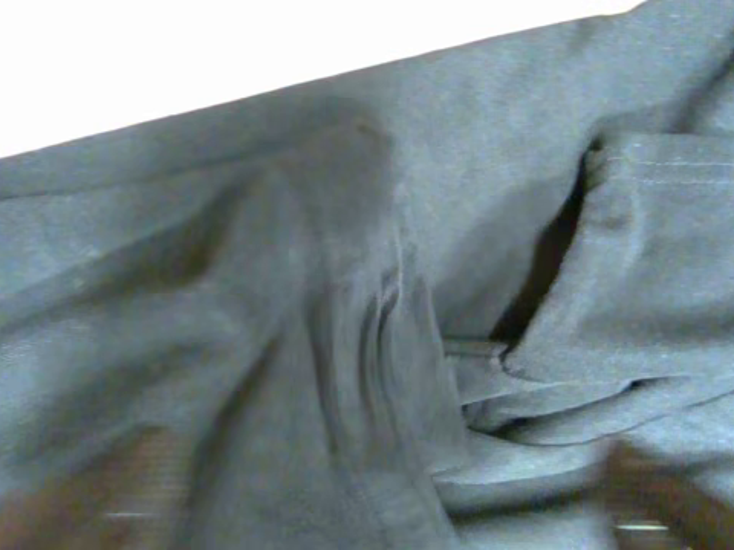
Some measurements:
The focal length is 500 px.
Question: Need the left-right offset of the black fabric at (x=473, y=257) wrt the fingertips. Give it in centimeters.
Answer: right: 3.3 centimeters

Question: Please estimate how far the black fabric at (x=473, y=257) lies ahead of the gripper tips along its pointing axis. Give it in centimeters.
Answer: 10.2 centimeters

